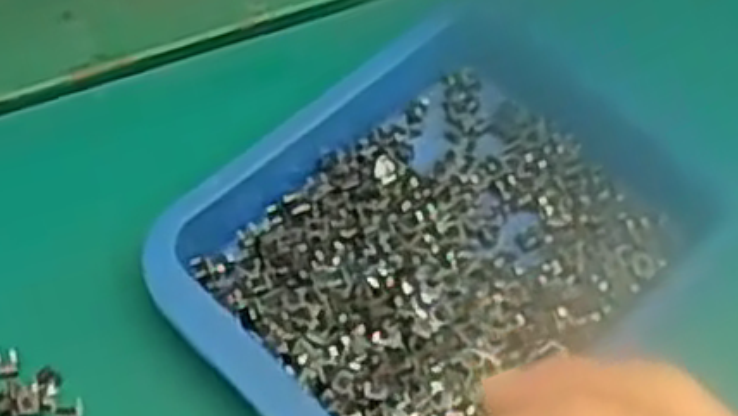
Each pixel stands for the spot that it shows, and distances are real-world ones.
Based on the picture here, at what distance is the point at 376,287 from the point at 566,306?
0.055 metres

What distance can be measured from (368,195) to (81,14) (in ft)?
0.385

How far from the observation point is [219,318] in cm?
32.4

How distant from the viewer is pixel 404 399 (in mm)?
334

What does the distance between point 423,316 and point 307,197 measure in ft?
0.170

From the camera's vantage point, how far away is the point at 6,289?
0.351 m

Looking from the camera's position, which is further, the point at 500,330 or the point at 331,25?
the point at 331,25

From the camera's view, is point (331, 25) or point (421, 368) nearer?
point (421, 368)

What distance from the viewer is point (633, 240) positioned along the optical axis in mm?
373

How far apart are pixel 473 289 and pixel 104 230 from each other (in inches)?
4.48

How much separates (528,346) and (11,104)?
178 mm

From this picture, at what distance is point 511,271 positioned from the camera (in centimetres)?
36.0

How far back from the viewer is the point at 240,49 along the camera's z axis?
0.400 m

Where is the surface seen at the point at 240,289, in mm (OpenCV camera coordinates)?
(-37, 24, 349)

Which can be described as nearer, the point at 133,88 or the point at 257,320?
the point at 257,320

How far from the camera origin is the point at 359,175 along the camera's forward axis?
14.65 inches

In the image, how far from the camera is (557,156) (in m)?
0.385

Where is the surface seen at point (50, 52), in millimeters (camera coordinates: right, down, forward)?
(-105, -51, 388)

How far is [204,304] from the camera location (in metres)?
0.326

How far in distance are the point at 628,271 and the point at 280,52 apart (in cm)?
13.3

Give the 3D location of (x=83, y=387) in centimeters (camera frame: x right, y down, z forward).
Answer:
(-8.0, 5.0, 33.4)
